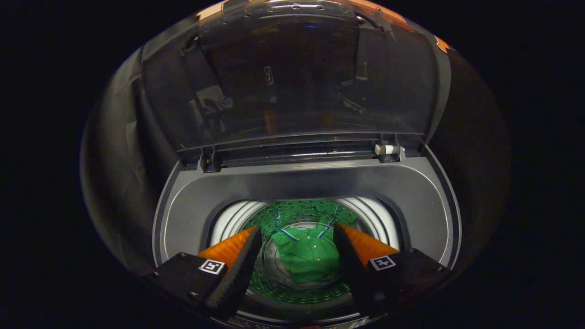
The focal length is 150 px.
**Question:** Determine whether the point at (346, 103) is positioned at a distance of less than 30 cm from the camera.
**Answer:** yes

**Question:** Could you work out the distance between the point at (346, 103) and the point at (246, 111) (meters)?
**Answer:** It comes to 0.112 m.

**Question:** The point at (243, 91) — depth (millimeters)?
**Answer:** Depth: 132 mm.

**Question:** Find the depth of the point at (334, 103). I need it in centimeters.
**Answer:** 14.2 cm or so.

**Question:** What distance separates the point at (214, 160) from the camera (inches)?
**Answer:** The camera is 6.6 in from the point at (214, 160).

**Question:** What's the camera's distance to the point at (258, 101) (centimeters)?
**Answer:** The point at (258, 101) sits about 14.1 cm away.

